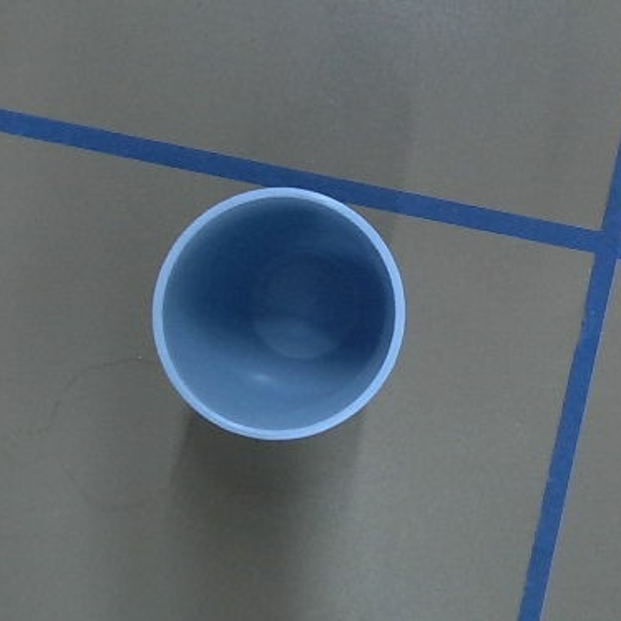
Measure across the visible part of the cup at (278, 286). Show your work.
Physical span: about 7.8 cm
Opposite edges: (278, 188), (278, 439)
Span in the image = 439 - 188 = 251 px
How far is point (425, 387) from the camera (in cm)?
34.9
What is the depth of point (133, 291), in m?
0.346
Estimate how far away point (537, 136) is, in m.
0.344
